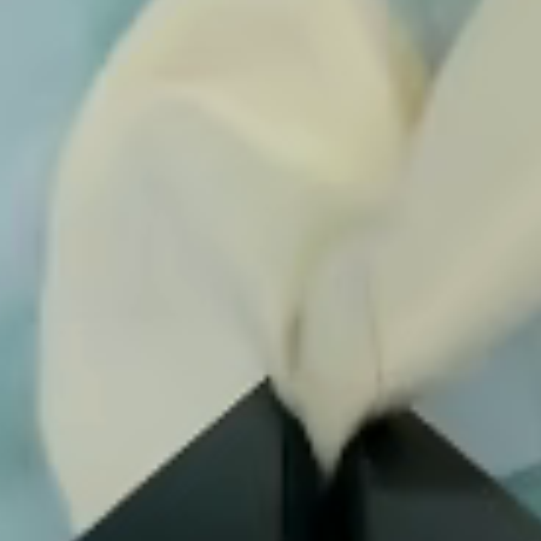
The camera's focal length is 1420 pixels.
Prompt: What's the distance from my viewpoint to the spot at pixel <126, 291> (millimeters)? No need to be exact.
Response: 331

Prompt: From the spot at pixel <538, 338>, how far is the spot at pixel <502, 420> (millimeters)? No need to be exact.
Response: 23

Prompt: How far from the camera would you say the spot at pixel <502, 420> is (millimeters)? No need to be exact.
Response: 363

